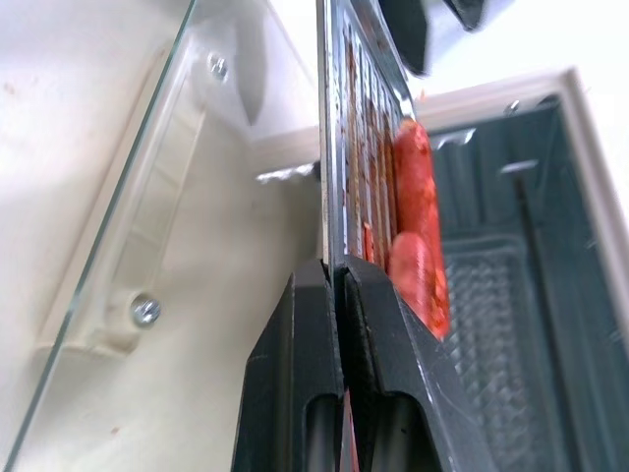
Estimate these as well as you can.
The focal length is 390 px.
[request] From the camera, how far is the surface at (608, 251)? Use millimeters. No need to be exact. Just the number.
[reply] 183
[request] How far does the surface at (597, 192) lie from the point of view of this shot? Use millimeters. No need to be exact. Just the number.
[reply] 192
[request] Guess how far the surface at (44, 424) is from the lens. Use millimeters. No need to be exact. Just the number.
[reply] 116
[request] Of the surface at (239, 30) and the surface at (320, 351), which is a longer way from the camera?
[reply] surface at (239, 30)
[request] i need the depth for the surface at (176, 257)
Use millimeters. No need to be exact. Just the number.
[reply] 178
